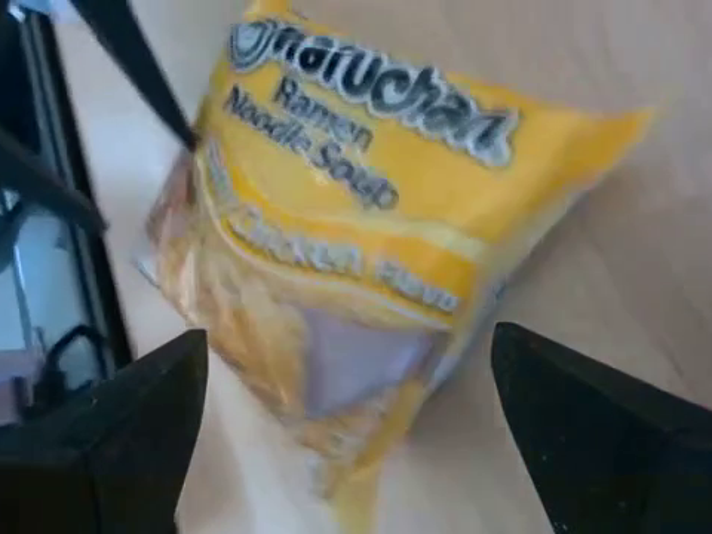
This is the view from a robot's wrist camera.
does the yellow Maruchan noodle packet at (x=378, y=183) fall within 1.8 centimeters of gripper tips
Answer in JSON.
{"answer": false}
